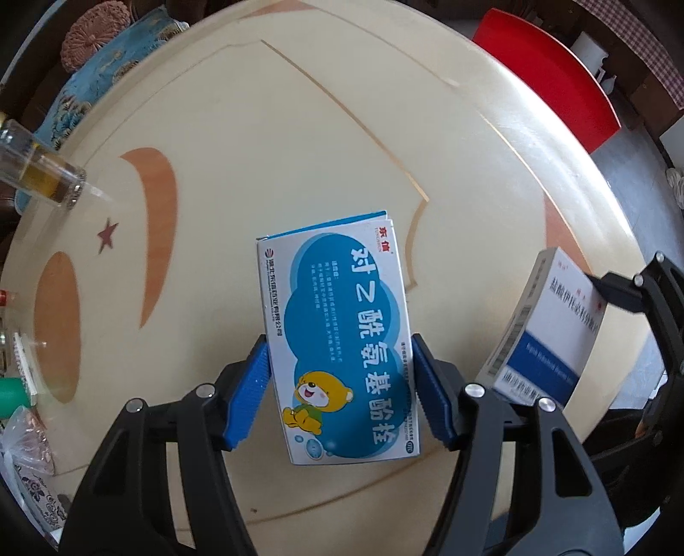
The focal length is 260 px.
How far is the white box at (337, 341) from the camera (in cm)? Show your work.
Real span ≈ 6.0 cm
Endpoints: (269, 351), (409, 332)
Apparent span = √((409 - 269)² + (351 - 332)²) = 141 px
Distance from the camera = focal length · real span / apparent span = 260 · 6.0 / 141 = 11.1 cm
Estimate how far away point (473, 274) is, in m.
0.152
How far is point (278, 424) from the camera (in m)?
0.144
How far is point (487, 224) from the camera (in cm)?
15.7
